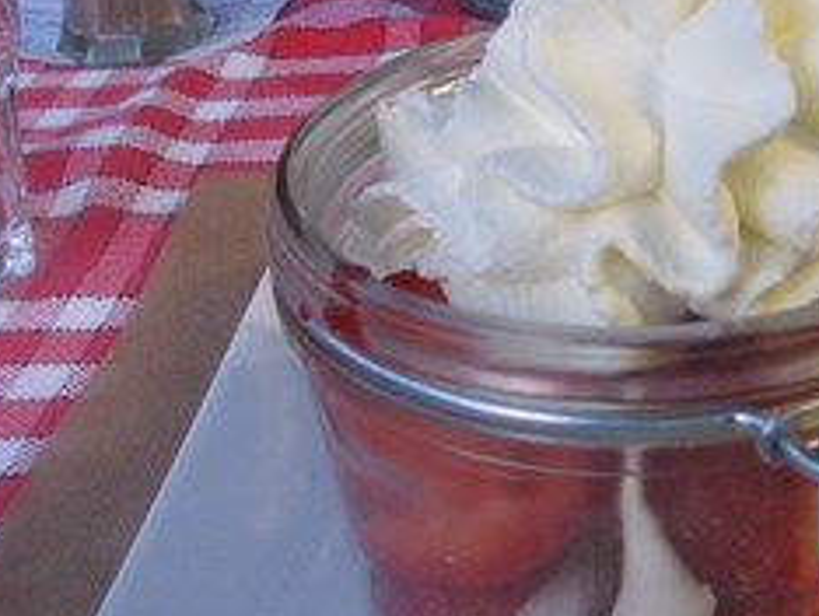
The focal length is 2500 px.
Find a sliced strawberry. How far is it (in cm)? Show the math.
Location: (456, 491)
Edges: (330, 453), (582, 526)
Size in the image = sqrt((582 - 330)^2 + (526 - 453)^2) = 262 px
Real size ≈ 3.6 cm
Depth = focal length * real size / size in the image = 2500 * 3.6 / 262 = 34.4 cm
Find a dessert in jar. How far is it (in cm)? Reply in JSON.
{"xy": [656, 330], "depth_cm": 32.0}
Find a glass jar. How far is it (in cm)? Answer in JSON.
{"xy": [621, 463], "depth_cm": 32.7}
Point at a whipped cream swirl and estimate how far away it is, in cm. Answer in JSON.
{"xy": [680, 113], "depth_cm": 34.1}
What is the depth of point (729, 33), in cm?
33.8
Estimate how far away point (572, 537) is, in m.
0.335
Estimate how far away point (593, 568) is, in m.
0.336
